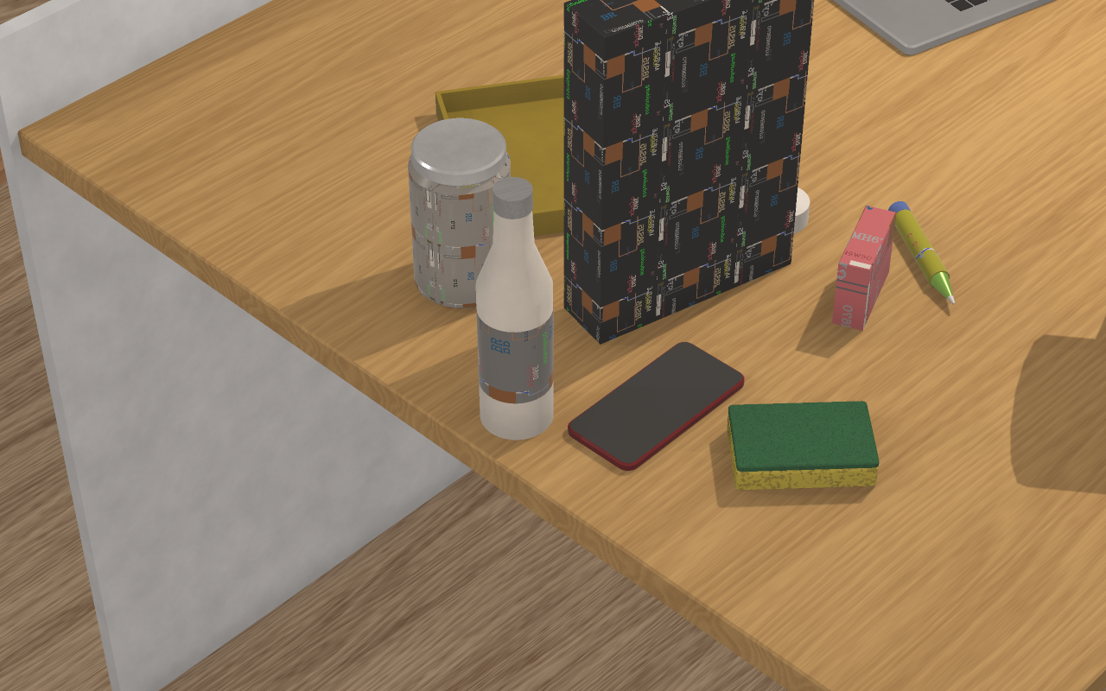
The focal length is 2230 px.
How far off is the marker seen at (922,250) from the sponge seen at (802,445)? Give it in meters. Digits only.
0.29

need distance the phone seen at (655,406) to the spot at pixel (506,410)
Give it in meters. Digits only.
0.13

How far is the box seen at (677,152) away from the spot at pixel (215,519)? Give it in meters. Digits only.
1.03

